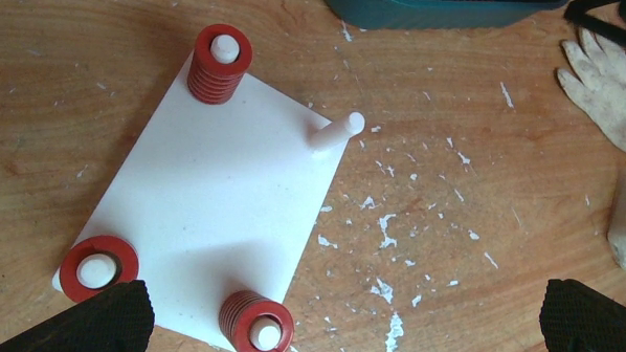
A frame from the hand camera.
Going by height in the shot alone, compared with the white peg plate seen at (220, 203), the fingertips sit lower.
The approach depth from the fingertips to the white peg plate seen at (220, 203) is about 139 mm.
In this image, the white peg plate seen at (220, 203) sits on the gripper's left.
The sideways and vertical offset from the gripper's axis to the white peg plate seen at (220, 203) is 76 mm to the left and 62 mm down.
